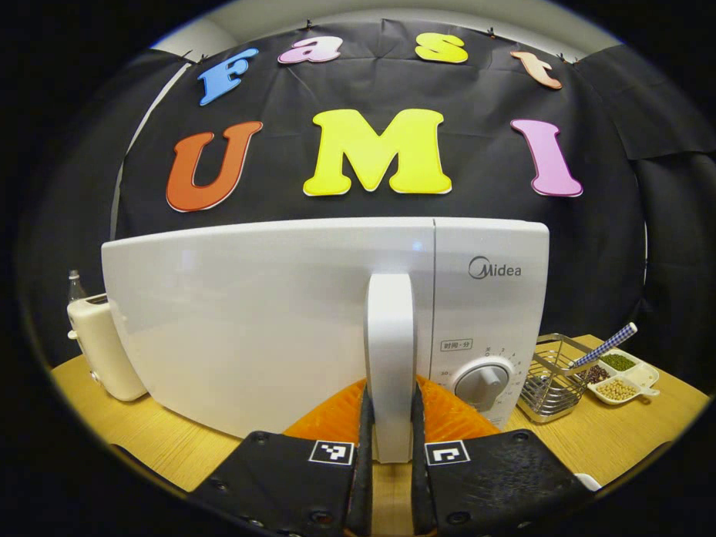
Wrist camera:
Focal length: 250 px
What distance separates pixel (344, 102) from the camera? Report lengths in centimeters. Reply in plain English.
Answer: The camera sees pixel (344, 102) at a depth of 51.5 cm.
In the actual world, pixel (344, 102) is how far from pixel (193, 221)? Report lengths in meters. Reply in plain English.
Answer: Measured in 3D, the distance from pixel (344, 102) to pixel (193, 221) is 0.522 m.
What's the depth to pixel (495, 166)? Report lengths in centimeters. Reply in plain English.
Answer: In this image, the depth of pixel (495, 166) is roughly 46.3 cm.
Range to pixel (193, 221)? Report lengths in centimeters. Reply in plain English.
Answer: Measured from the camera, pixel (193, 221) is 53.0 cm away.
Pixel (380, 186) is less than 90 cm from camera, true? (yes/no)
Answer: Yes
